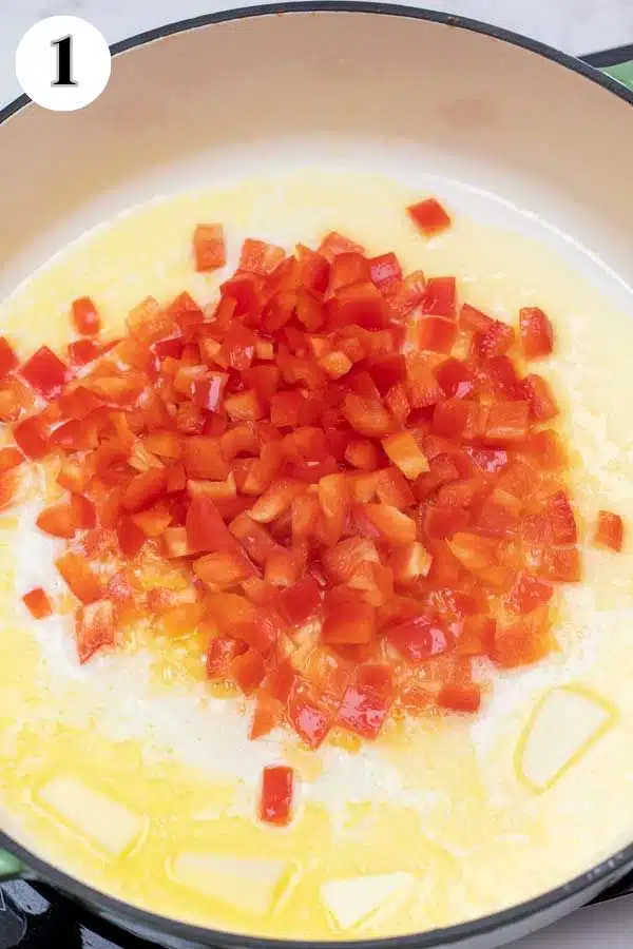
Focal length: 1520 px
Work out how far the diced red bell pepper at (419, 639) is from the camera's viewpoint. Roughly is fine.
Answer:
414mm
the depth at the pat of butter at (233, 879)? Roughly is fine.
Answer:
393mm
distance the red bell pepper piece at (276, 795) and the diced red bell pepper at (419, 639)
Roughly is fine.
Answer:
57mm
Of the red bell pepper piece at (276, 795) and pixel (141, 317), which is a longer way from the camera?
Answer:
Pixel (141, 317)
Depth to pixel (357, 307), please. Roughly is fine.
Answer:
451mm
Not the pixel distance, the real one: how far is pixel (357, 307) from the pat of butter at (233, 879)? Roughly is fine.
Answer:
168mm
